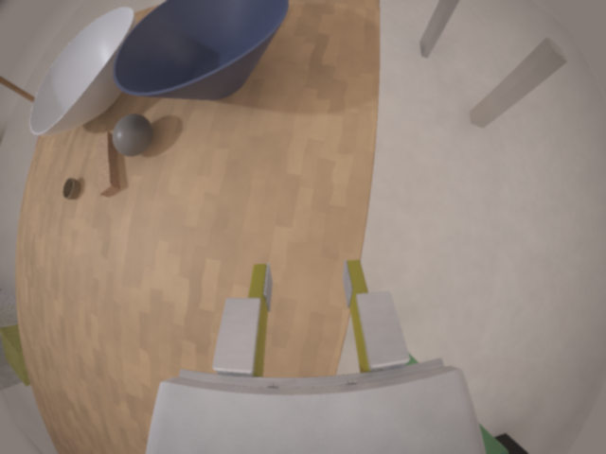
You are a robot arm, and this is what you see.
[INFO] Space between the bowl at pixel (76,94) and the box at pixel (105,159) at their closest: 4 centimeters
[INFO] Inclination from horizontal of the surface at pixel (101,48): 50 degrees
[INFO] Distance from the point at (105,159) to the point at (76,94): 23 centimeters
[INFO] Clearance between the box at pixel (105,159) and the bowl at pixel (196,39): 11 centimeters
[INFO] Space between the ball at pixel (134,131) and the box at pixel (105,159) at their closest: 3 centimeters
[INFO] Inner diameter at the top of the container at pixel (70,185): 3 centimeters
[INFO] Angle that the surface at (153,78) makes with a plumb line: 30 degrees
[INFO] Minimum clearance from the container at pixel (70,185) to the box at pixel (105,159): 7 centimeters
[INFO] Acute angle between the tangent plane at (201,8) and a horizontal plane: 60 degrees
